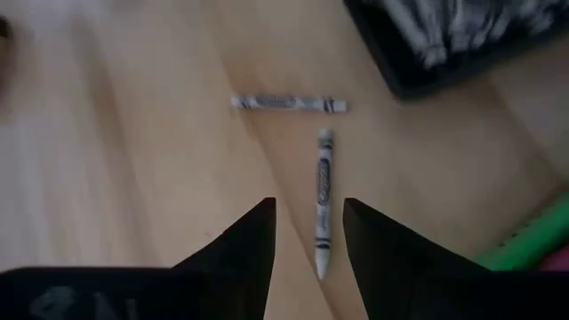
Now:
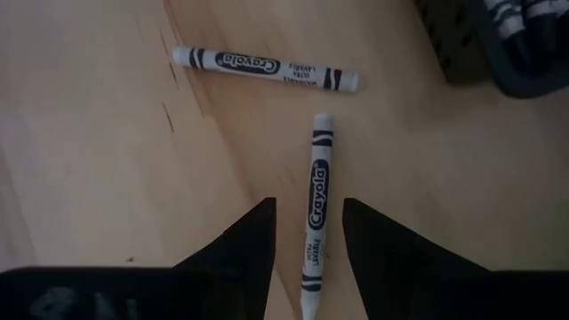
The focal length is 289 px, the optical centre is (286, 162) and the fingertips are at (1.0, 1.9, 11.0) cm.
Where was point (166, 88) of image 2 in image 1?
[228, 125]
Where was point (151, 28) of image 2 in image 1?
[218, 85]
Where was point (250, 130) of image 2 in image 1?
[281, 144]
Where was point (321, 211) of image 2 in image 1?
[326, 193]
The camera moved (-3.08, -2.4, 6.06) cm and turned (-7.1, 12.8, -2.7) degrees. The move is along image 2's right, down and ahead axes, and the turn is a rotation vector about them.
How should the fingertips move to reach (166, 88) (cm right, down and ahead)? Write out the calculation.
In image 1: (228, 125)
Lens distortion: small
Corrected for the turn = (228, 125) rotated by (7.1, -12.8, 2.7) degrees = (157, 79)
Shift in x = 157 - 166 = -9 px, too small to triangulate
Depth by eye ~ 13.6 cm
Right of the camera = (x - centre x) * depth / focal length = (166 - 286) * 13.6 / 289 = -5.6 cm
Down from the camera = (y - centre y) * depth / focal length = (88 - 162) * 13.6 / 289 = -3.5 cm
Offset = (right, down, depth) - fingertips = (-5.6, -3.5, 13.6) - (1.0, 1.9, 11.0) = (-6.6, -5.4, 2.6) cm
If I closed now, would that point be between the fingertips? no
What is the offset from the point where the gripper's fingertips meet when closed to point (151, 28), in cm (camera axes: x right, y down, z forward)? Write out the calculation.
In image 1: (218, 85)
Lens distortion: small
Corrected for the turn = (218, 85) rotated by (7.1, -12.8, 2.7) degrees = (145, 31)
Shift in x = 145 - 151 = -6 px, too small to triangulate
Depth by eye ~ 13.7 cm
Right of the camera ~ -6.5 cm
Down from the camera ~ -6.5 cm
Offset = (right, down, depth) - fingertips = (-6.5, -6.5, 13.7) - (1.0, 1.9, 11.0) = (-7.5, -8.4, 2.7) cm
If I closed now, would that point be between the fingertips? no
